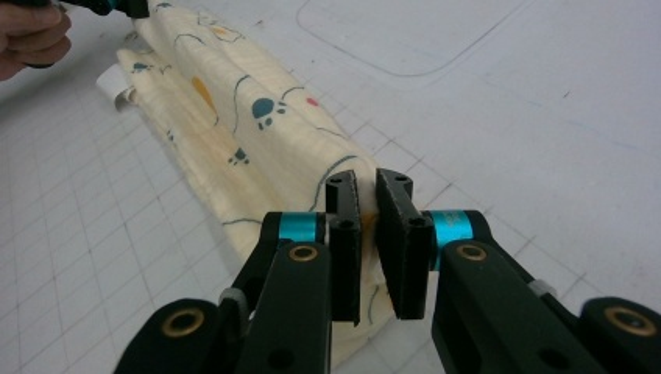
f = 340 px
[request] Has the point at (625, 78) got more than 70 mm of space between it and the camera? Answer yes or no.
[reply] Yes.
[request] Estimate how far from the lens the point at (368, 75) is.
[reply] About 205 mm.
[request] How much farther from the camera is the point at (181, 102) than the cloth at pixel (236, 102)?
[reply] About 63 mm.
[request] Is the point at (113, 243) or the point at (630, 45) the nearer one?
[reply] The point at (630, 45).
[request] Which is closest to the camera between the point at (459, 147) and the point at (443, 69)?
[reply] The point at (459, 147).
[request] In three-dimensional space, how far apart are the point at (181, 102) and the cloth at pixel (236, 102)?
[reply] About 85 mm.
